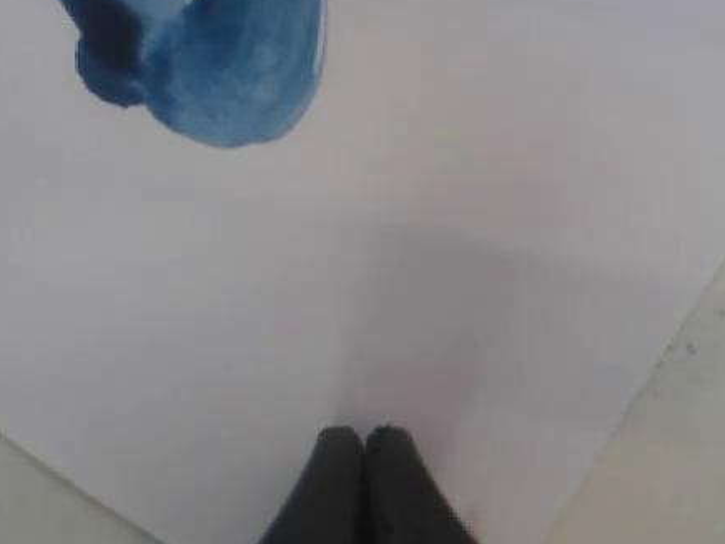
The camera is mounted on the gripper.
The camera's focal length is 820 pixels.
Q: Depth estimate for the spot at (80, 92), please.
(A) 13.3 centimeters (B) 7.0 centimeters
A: A
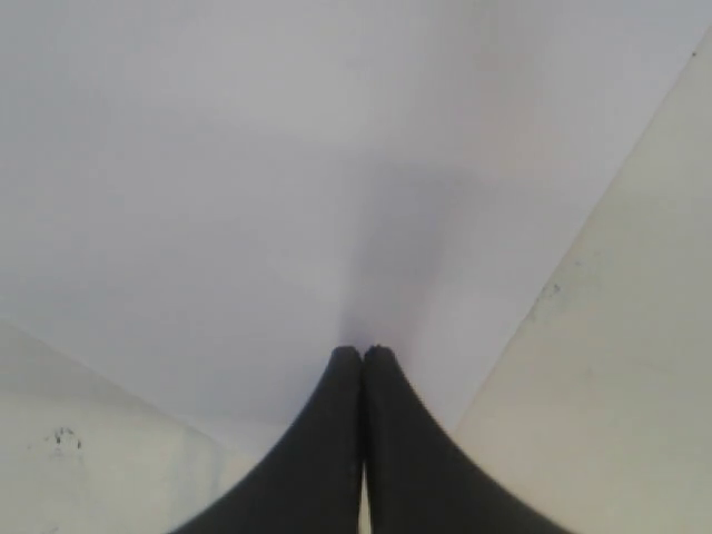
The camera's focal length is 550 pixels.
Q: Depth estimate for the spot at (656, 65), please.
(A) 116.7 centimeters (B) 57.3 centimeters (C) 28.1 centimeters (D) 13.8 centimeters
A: D
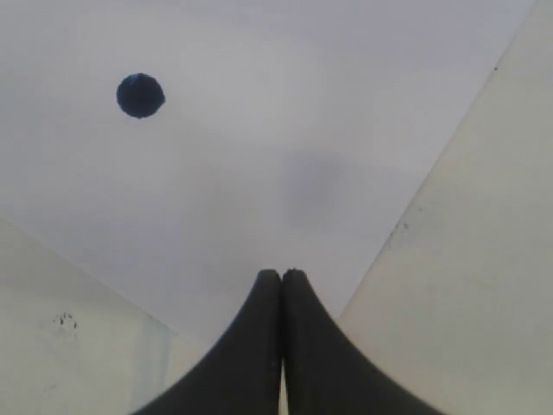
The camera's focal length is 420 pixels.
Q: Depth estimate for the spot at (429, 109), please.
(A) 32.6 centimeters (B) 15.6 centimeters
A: B
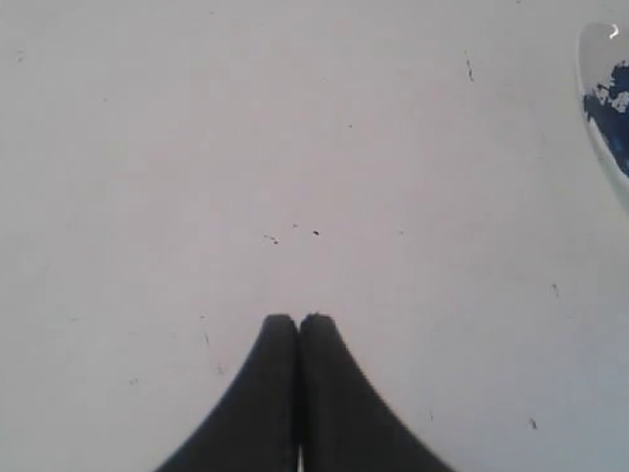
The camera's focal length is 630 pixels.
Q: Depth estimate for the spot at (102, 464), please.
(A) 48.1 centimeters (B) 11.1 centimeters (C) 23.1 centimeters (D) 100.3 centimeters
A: C
